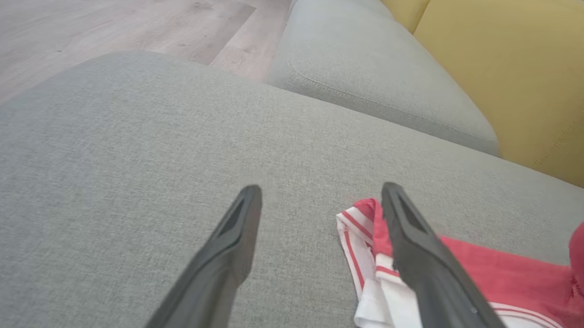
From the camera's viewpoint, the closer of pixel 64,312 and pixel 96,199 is pixel 64,312.
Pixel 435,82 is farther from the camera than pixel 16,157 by 53.1 cm.
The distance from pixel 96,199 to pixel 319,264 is 16.3 cm.
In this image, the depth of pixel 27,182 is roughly 22.2 cm.
